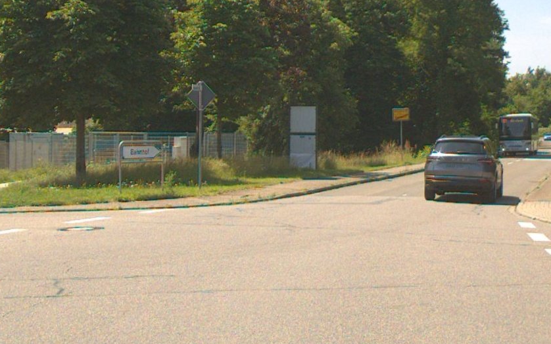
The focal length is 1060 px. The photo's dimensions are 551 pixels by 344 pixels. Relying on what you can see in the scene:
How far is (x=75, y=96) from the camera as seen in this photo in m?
32.2

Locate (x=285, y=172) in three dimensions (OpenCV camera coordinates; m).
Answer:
(0.36, 0.02, 37.77)

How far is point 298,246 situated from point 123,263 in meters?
2.80

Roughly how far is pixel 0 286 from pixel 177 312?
240 centimetres

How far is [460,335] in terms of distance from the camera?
7983 mm

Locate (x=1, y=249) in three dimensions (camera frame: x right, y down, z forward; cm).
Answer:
(-362, 98, 1405)

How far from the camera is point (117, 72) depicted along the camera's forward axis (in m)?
33.6

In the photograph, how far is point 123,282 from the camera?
10.8 meters

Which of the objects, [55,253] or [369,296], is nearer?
[369,296]

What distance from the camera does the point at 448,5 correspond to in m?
78.7

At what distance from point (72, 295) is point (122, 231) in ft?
22.8

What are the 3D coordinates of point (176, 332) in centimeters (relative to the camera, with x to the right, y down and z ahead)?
(-74, 114, 801)

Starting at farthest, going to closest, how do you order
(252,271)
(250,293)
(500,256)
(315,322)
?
(500,256) → (252,271) → (250,293) → (315,322)

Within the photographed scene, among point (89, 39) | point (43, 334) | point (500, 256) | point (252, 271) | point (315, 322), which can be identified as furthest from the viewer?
point (89, 39)

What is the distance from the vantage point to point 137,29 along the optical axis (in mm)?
33449

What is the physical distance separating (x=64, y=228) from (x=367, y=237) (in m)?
5.28

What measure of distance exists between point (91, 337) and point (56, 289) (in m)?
2.64

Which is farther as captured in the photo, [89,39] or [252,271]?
[89,39]

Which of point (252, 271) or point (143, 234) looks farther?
point (143, 234)

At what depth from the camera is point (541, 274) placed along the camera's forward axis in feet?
37.8

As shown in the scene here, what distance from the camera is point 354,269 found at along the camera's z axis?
11.9m

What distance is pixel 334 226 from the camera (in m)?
17.6

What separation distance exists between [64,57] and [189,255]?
2015cm
